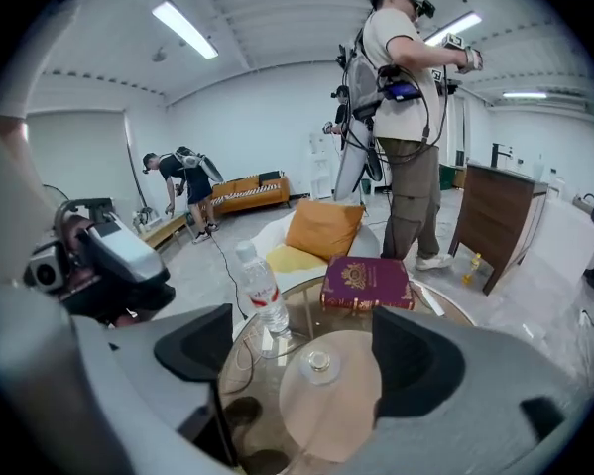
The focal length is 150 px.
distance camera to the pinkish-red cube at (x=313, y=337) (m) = Can't see any pinkish-red cube
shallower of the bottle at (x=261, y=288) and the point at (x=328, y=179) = bottle at (x=261, y=288)
